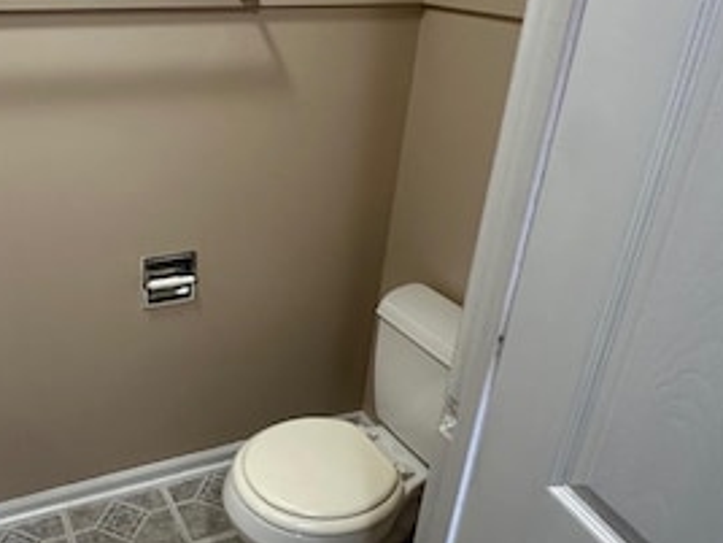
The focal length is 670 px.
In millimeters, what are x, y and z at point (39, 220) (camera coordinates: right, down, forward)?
(-719, -112, 1362)

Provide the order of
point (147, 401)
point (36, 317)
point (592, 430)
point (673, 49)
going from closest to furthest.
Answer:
point (673, 49) < point (592, 430) < point (36, 317) < point (147, 401)

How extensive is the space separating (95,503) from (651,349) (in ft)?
5.14

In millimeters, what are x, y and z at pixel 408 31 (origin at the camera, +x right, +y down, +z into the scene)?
(87, -586, 1696)

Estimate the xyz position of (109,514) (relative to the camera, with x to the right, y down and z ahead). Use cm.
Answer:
(-69, 66, 175)

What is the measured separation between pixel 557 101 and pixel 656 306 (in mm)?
243

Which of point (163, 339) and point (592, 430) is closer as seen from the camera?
point (592, 430)

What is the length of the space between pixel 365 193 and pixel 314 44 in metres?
0.43

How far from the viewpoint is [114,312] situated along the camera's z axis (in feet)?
5.16

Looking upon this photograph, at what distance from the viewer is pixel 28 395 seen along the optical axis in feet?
5.03

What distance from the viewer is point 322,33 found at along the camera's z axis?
1.56 m

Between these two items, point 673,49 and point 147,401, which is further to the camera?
point 147,401

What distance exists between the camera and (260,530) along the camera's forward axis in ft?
4.57

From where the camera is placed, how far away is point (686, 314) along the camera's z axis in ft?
2.10

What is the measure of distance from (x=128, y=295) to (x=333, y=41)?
30.7 inches

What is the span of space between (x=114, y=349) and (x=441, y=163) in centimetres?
92

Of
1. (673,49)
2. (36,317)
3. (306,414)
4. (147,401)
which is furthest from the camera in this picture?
(306,414)

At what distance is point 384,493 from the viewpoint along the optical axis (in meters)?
1.48

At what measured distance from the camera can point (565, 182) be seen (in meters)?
0.73

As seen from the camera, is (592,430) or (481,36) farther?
(481,36)

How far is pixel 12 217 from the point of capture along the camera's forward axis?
132 centimetres

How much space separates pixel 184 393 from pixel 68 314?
0.43m

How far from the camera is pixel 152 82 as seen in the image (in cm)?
137
